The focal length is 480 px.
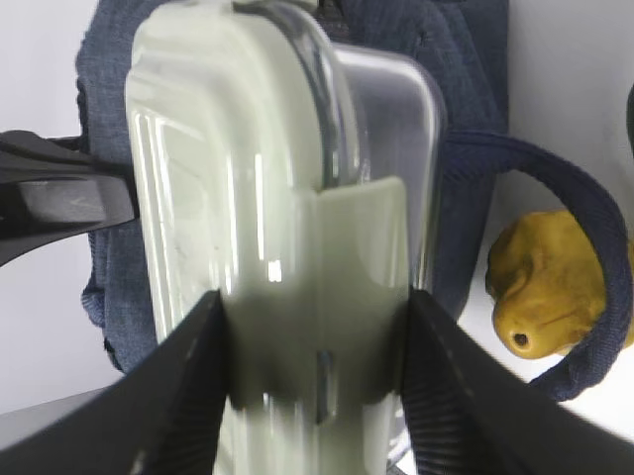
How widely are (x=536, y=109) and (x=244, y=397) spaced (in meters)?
0.25

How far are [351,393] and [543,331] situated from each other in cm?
14.8

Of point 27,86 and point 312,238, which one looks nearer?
point 312,238

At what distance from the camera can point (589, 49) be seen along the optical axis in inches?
9.95

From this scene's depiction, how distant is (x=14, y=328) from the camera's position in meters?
0.74

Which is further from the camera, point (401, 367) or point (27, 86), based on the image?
point (27, 86)

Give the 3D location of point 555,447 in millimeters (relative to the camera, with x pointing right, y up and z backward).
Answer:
(29, -28, -60)

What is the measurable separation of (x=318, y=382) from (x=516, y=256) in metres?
0.17

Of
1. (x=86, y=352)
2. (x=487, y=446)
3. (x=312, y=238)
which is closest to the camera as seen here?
(x=487, y=446)

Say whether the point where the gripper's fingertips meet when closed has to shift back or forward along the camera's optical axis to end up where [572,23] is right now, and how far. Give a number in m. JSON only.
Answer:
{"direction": "forward", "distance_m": 0.138}

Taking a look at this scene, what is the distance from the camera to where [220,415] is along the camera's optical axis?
0.10m

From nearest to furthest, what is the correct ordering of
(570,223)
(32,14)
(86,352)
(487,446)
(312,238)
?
(487,446) → (312,238) → (570,223) → (32,14) → (86,352)

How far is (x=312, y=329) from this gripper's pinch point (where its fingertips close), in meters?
0.03

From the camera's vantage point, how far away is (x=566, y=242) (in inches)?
8.57

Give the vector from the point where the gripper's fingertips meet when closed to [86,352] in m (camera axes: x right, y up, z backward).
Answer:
(-0.384, -0.195, -0.690)

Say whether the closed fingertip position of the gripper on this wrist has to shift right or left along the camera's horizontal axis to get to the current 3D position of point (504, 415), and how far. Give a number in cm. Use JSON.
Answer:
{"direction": "right", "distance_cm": 2.7}

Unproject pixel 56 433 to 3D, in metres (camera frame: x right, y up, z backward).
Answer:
(-0.035, -0.028, -0.065)

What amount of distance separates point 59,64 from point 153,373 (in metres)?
0.65

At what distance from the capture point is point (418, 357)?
0.10m

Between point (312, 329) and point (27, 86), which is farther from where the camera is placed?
point (27, 86)

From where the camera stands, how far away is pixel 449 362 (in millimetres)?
84

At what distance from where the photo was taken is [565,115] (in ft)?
0.88

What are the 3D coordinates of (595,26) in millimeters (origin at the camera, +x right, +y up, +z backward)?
(140, 98, -249)

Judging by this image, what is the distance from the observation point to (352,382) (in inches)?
3.87

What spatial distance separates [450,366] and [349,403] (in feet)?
0.09

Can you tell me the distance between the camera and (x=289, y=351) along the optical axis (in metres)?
0.10

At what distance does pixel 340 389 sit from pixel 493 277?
0.17 m
